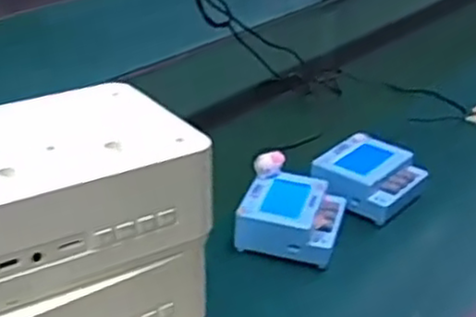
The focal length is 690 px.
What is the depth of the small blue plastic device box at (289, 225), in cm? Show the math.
Edges: (236, 208), (339, 229)
Real size ≈ 11.2 cm
Size in pixels = √((339 - 236)² + (229 - 208)²) = 105 px
Distance = focal length × real size / size in pixels = 690 × 11.2 / 105 = 73.6 cm
